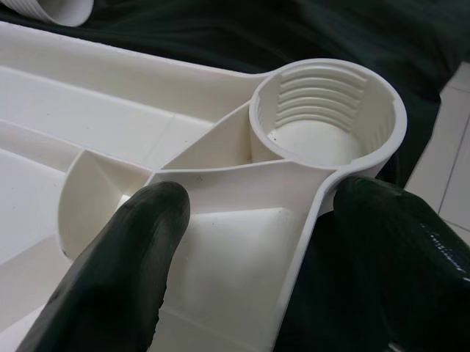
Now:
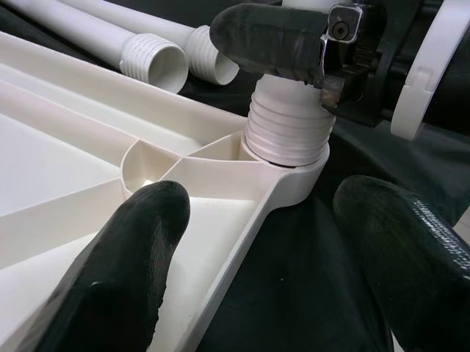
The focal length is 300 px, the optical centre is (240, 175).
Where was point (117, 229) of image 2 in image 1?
on the gripper
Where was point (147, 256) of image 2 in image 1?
on the gripper
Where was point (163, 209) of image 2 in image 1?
on the gripper
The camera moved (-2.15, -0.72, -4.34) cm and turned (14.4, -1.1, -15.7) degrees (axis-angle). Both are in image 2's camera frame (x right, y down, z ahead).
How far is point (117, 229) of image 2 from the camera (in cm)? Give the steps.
In image 1: it moves with the camera, so can't triangulate
Depth: about 6.5 cm
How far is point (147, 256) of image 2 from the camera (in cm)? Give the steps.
In image 1: it moves with the camera, so can't triangulate
Depth: about 6.5 cm
